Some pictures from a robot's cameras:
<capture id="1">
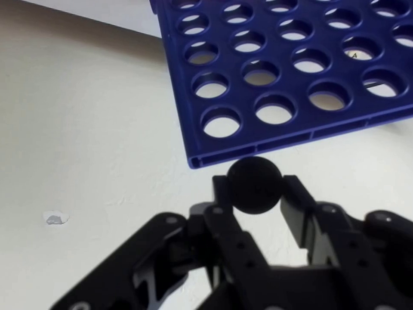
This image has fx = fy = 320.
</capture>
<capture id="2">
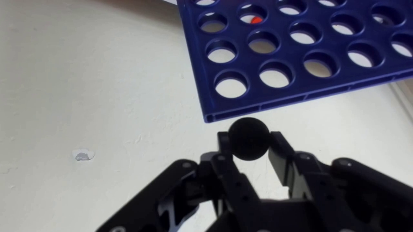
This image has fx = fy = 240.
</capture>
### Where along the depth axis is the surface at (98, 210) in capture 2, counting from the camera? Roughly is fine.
0.26 m

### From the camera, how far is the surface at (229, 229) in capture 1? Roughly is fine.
0.11 m

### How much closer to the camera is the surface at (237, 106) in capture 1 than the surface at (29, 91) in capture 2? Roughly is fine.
0.06 m

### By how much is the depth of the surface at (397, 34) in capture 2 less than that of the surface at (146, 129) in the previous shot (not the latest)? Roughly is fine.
0.21 m

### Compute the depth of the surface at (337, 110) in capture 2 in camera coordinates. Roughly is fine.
0.68 m

